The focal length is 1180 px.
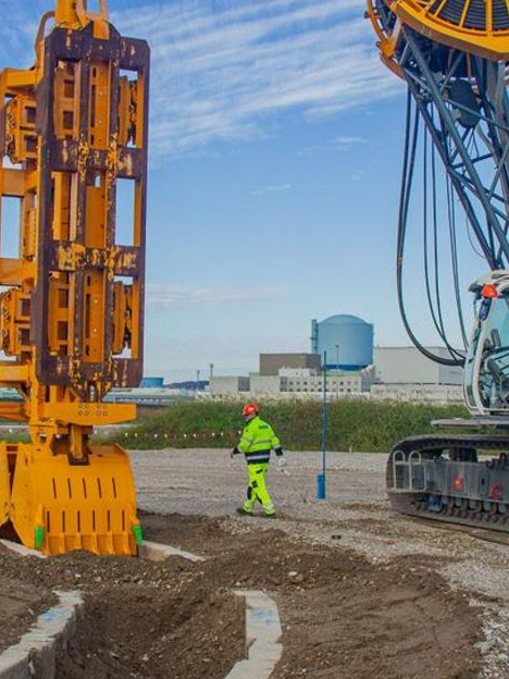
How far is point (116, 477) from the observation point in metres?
11.9

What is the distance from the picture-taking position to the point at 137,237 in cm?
1195

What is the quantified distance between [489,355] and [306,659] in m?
8.46

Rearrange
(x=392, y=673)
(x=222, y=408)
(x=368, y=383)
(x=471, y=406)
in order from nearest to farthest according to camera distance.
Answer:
(x=392, y=673) < (x=471, y=406) < (x=222, y=408) < (x=368, y=383)

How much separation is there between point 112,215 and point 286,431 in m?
27.1

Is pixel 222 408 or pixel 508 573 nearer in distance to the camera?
pixel 508 573

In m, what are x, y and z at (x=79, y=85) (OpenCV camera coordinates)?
(-1.74, -2.54, 11.78)

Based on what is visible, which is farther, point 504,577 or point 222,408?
point 222,408

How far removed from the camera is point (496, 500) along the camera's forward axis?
15.8m

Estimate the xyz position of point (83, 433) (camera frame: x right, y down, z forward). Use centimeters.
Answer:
(-174, 96, 1199)

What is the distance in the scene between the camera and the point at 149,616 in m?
9.72

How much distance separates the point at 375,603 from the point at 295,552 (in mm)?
2513

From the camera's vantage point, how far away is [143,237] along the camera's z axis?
1195 centimetres

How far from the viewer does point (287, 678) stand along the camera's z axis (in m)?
7.10

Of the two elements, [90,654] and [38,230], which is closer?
[90,654]

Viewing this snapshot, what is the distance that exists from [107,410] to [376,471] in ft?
51.8

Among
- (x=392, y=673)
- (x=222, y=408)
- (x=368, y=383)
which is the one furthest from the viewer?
(x=368, y=383)

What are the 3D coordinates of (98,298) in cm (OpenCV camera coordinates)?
(-156, -41, 1182)

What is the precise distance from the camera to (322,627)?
8518mm

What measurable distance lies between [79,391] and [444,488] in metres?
7.10

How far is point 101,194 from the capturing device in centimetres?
1188

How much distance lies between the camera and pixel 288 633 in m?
8.42

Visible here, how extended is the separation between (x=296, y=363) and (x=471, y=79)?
6002 centimetres
